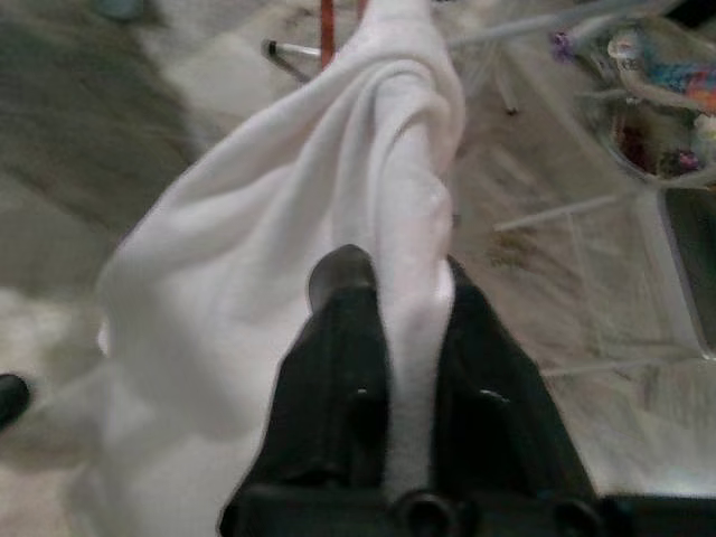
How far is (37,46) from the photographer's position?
81.0cm

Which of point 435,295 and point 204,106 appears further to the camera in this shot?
point 204,106

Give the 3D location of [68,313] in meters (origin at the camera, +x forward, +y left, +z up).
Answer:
(0.729, 0.463, -0.079)

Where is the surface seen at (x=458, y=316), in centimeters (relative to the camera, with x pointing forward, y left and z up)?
(6.6, -1.5, -0.8)

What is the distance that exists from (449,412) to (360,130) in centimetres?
6.3

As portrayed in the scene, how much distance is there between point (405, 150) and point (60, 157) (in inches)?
36.11

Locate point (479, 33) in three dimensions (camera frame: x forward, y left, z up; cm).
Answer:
(77.9, -21.2, 40.0)

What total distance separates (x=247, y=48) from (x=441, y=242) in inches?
40.91

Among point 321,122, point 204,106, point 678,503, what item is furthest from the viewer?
point 204,106

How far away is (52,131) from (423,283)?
952 millimetres

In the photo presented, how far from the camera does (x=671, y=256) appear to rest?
0.912m

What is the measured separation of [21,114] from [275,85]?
47.0 cm

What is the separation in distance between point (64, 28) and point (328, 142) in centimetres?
97.8

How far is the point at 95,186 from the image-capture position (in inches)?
32.13

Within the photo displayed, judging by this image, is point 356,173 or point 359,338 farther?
point 356,173

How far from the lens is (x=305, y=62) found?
1013 millimetres

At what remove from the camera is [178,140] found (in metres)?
0.869

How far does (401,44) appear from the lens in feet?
0.326

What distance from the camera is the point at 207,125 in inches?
35.27

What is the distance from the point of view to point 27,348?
0.677m

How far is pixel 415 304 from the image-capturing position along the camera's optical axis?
0.065 metres

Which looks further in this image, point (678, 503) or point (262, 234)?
point (262, 234)

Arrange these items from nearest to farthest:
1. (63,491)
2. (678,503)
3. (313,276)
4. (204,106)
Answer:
(678,503)
(313,276)
(63,491)
(204,106)
